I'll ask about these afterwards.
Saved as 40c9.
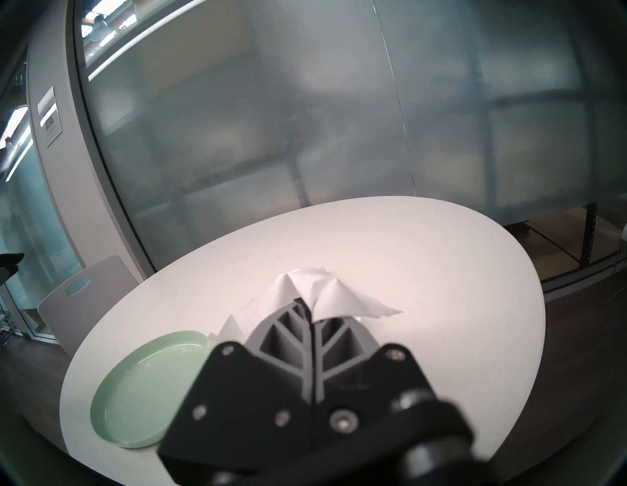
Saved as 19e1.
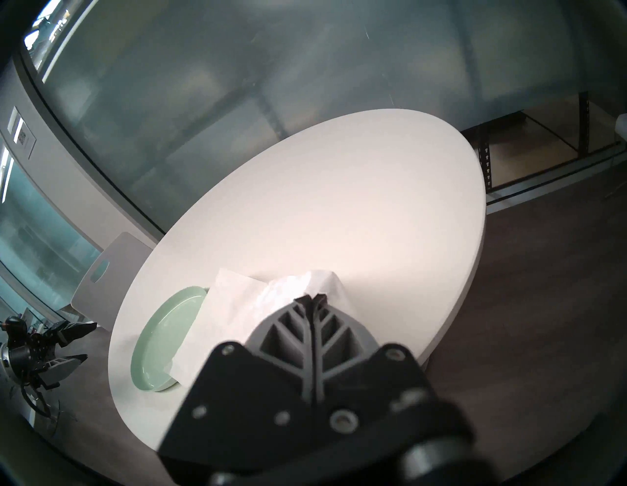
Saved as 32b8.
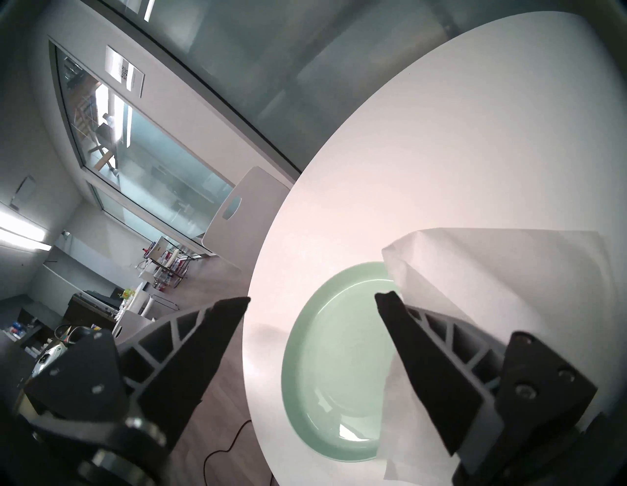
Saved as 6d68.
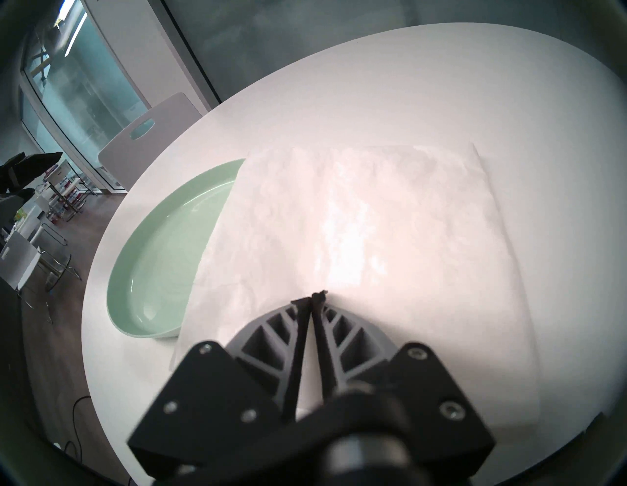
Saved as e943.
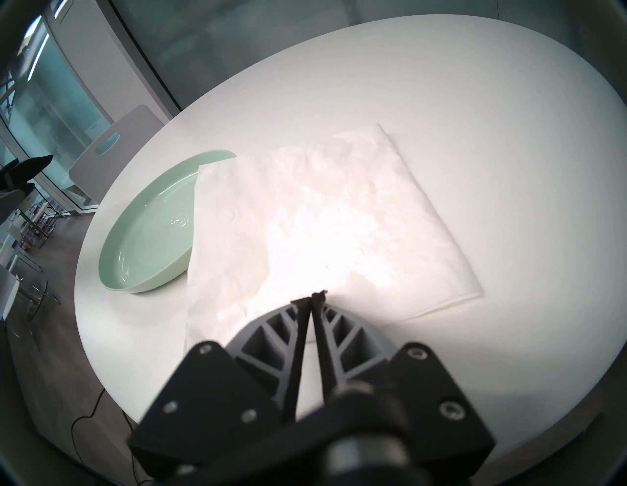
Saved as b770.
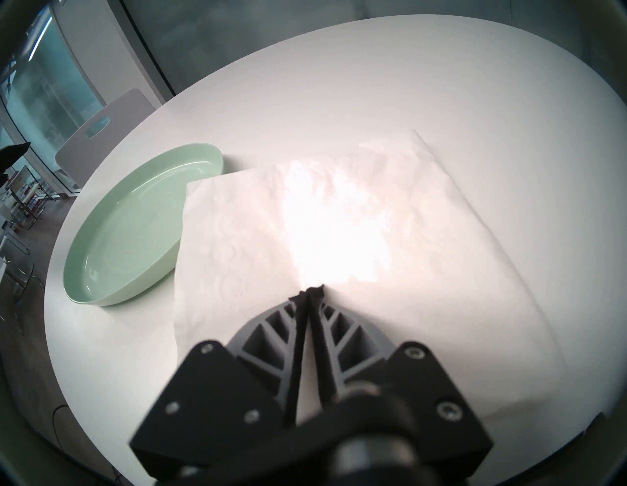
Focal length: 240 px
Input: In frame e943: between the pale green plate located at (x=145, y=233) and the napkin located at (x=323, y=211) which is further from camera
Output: The pale green plate
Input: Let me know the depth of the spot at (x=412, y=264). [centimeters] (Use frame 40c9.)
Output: ~39.6 cm
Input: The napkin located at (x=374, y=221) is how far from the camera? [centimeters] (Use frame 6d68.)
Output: ~14.9 cm
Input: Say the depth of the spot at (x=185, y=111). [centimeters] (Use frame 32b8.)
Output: ~117.4 cm
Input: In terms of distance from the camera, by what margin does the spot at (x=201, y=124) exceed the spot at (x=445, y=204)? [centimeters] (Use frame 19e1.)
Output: ~66.2 cm
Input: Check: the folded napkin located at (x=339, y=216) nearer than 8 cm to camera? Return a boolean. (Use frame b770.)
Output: False
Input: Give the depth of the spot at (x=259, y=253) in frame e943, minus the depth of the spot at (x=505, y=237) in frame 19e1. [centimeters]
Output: -83.7 cm
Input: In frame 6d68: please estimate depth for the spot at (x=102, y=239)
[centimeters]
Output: ~32.0 cm
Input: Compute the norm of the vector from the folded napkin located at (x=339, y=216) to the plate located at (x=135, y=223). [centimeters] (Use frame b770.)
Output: ~20.9 cm
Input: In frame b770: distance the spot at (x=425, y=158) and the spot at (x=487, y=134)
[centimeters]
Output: ~6.4 cm
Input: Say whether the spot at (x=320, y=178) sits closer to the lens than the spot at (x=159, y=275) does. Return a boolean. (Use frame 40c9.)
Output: False
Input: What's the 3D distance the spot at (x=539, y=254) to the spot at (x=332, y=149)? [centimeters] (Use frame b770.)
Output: ~16.4 cm
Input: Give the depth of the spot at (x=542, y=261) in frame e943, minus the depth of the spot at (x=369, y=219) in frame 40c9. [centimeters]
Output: -54.5 cm
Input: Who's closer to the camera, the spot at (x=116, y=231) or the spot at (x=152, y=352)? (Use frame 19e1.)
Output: The spot at (x=152, y=352)
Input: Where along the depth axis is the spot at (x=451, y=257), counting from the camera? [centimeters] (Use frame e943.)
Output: ~12.6 cm
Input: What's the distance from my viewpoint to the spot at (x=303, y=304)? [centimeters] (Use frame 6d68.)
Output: ~11.5 cm
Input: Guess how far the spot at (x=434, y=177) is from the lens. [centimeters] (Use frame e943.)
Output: ~16.7 cm
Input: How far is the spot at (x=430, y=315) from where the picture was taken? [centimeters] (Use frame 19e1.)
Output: ~21.6 cm
